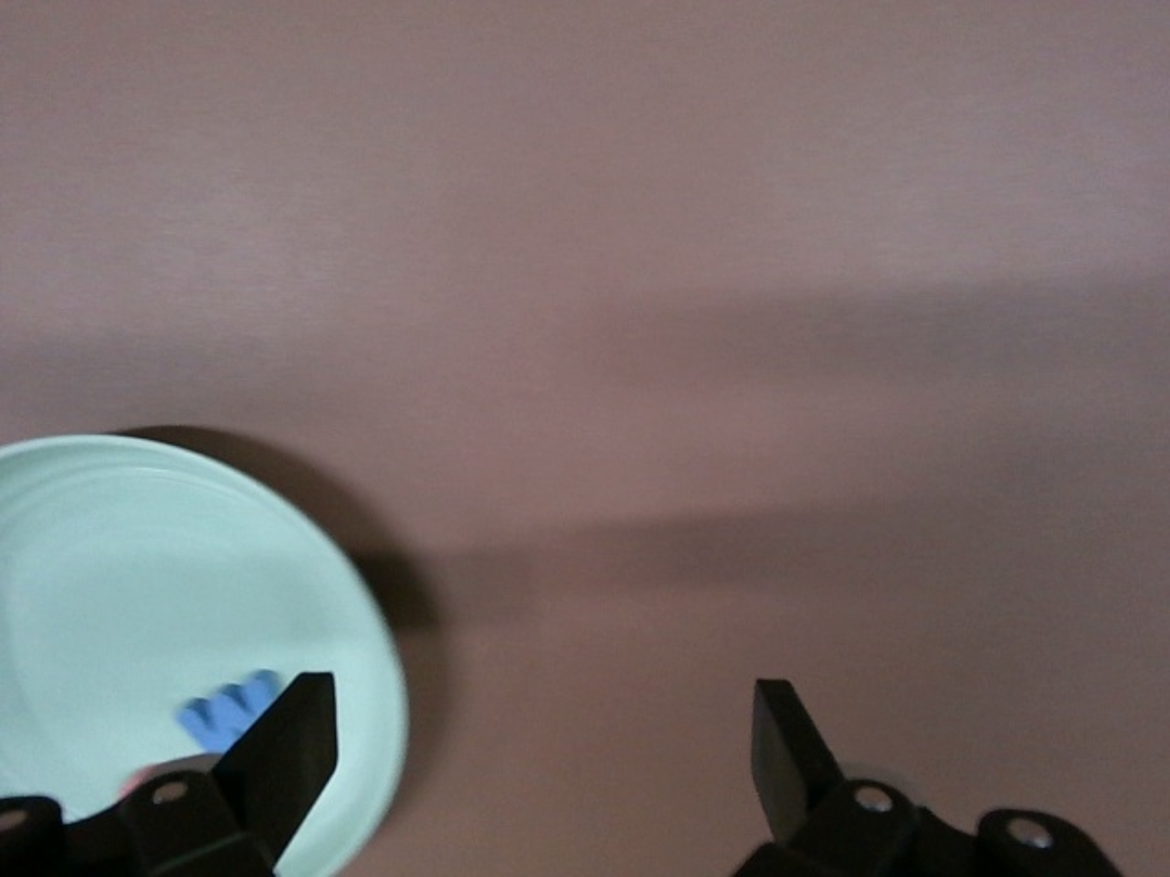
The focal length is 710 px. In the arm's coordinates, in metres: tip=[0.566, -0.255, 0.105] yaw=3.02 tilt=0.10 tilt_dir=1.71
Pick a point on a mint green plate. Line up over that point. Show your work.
Mint green plate: pixel (159, 576)
Spot straight below the gripper: (556, 554)
Offset right in the picture ≈ -0.155 m
Offset up in the picture ≈ -0.005 m
Picture right, in the arm's axes = (cos(yaw), sin(yaw)) = (cos(3.02), sin(3.02)) = (-0.993, 0.121)
Picture up, in the arm's axes = (-sin(yaw), cos(yaw)) = (-0.121, -0.993)
Move = offset right × picture right + offset up × picture up = -0.155 × (-0.993, 0.121) + (-0.005) × (-0.121, -0.993) = (0.155, -0.014) m
New position = tip + move = (0.566, -0.255) + (0.155, -0.014) = (0.721, -0.269) m
Distance to move = √(0.155² + (-0.014)²) = 0.156 m
Already lined up (within 0.02 m)? 0.156 ≥ 0.02, so no
